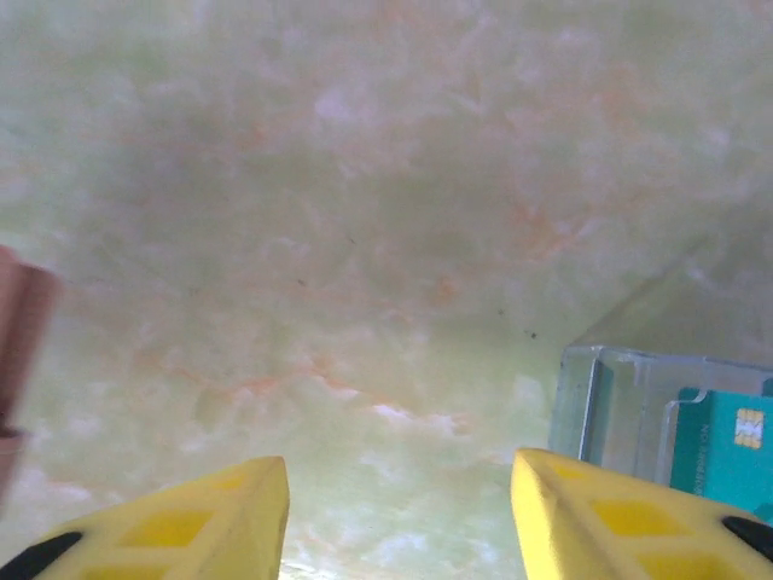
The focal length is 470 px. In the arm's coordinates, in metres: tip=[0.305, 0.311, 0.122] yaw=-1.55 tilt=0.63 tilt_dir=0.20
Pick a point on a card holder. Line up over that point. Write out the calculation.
Card holder: at (18, 328)
Spot straight below the gripper: (432, 424)
Error right in the image: about -0.091 m
Error up in the image: about 0.033 m
Image right, in the arm's axes = (cos(yaw), sin(yaw)) = (cos(-1.55), sin(-1.55)) = (0.021, -1.000)
Image up, in the arm's axes = (-sin(yaw), cos(yaw)) = (1.000, 0.021)
Move = error right * image right + error up * image up = -0.091 * (0.021, -1.000) + 0.033 * (1.000, 0.021) = (0.031, 0.092) m
New position = tip + move = (0.305, 0.311) + (0.031, 0.092) = (0.336, 0.403) m
Distance to move = sqrt(0.031^2 + 0.092^2) = 0.097 m
Lined up before moving (within 0.02 m)? 0.097 >= 0.02, so no
